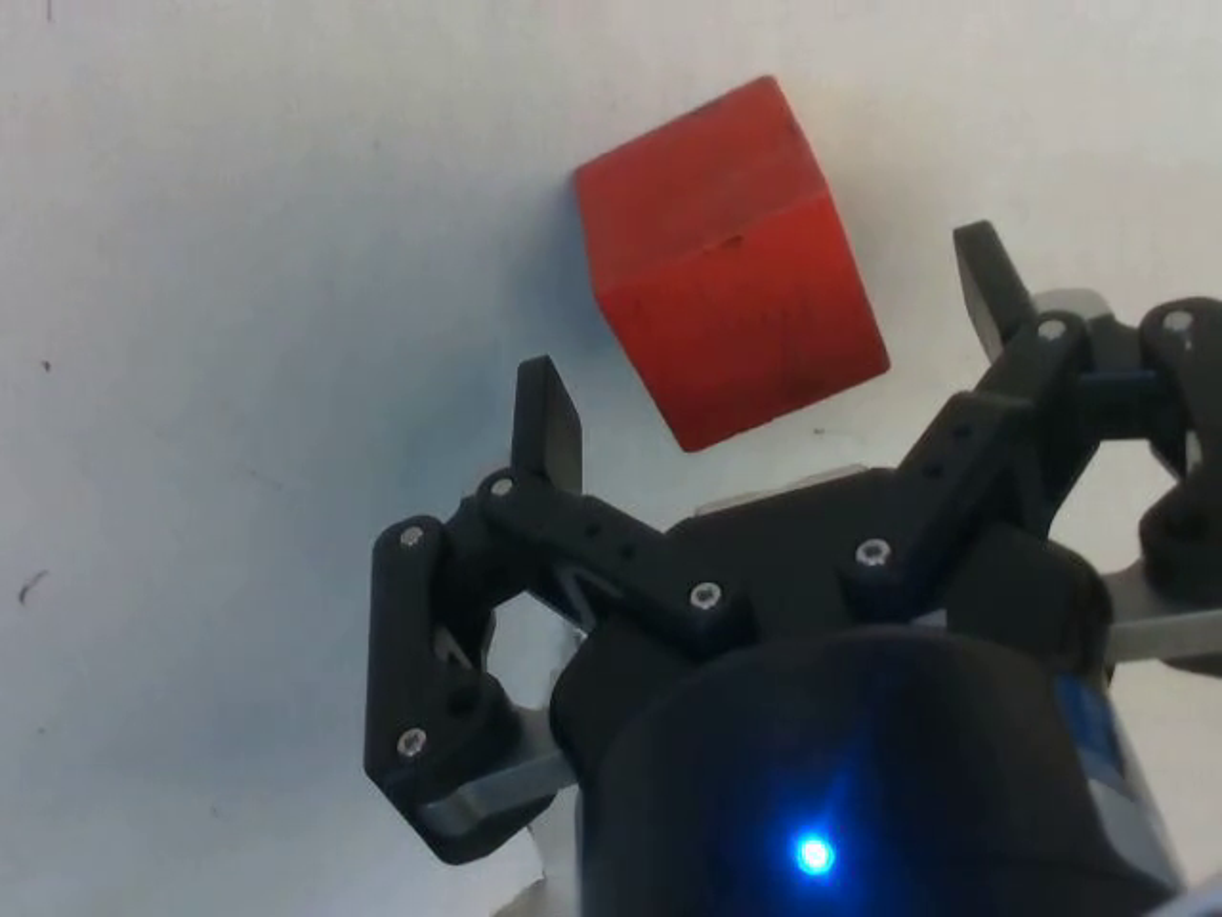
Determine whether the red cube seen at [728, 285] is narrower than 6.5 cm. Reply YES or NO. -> YES
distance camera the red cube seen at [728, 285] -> 22.5 cm
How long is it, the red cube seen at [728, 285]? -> 6.7 cm
